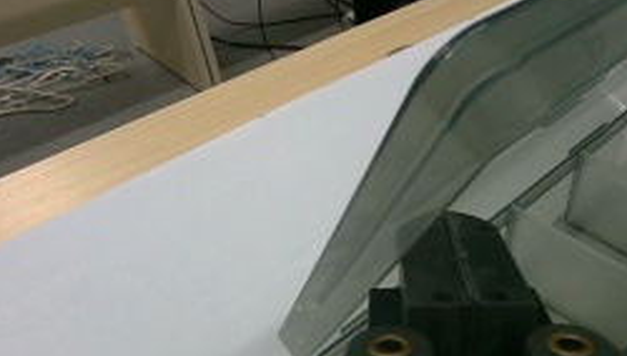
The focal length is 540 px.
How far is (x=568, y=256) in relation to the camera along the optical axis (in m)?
0.184

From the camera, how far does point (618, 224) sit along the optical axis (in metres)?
0.217

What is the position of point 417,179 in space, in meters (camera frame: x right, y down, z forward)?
(0.016, 0.000, 0.084)

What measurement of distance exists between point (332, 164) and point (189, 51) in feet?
4.931

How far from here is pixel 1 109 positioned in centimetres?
187.8

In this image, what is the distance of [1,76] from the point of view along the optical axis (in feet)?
6.735

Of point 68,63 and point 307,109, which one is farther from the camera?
point 68,63

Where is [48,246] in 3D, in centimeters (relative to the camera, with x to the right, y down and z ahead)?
(-12.7, 3.4, 28.5)

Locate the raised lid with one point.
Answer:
[520, 119]

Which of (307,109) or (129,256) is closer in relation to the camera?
(129,256)

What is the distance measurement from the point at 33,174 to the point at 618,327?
1.153 feet

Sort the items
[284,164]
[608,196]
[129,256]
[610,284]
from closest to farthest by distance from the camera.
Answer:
1. [610,284]
2. [608,196]
3. [129,256]
4. [284,164]

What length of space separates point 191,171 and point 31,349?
0.122 meters

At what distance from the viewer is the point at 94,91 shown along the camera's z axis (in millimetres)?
1915

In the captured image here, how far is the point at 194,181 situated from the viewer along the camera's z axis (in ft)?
1.021

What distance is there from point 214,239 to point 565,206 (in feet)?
0.549

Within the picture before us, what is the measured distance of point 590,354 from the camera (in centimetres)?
6.6

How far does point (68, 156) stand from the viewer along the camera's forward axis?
0.392 meters
